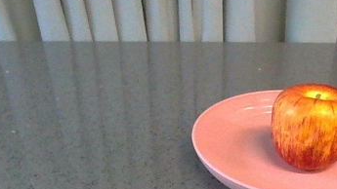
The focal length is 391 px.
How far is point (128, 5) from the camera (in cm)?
67.2
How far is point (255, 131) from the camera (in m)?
0.388
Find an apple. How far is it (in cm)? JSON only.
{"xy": [314, 126], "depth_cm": 29.1}
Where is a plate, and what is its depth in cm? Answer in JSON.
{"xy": [234, 152], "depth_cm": 35.5}
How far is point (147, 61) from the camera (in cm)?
61.5
